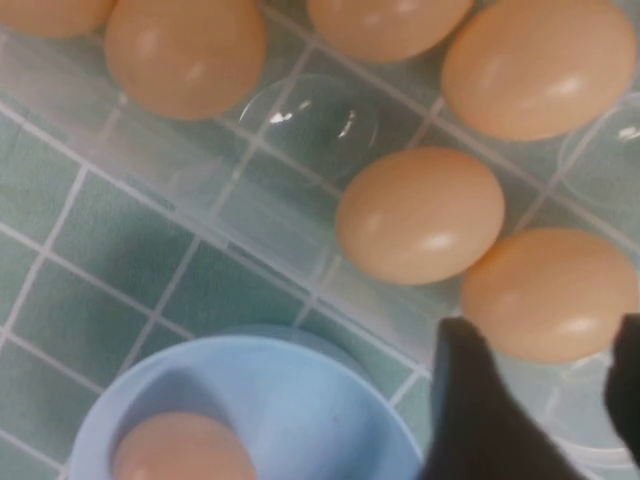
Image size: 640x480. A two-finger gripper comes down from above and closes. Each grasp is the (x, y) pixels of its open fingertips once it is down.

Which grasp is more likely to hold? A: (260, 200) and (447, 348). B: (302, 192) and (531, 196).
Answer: B

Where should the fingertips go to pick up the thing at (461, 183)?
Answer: [[306, 199], [526, 210]]

